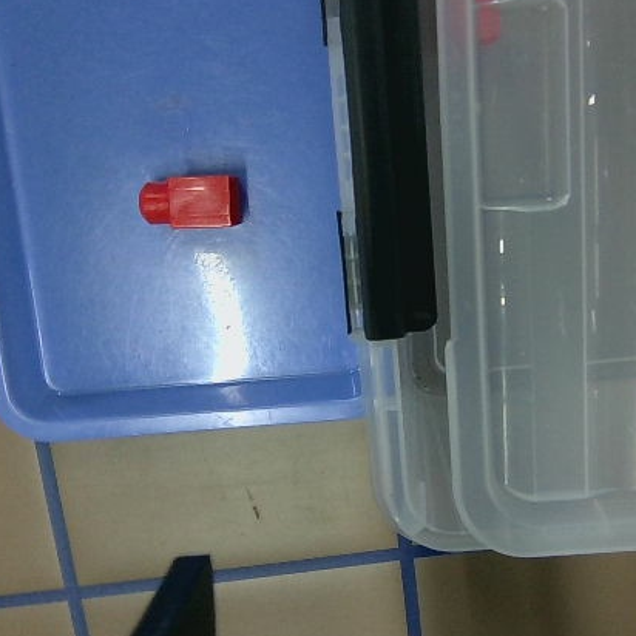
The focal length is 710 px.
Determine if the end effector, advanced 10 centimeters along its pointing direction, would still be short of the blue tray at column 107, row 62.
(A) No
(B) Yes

(B) Yes

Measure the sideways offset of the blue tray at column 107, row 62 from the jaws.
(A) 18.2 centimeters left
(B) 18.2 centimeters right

(A) 18.2 centimeters left

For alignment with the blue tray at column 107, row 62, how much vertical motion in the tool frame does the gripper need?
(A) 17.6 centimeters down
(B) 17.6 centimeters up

(B) 17.6 centimeters up

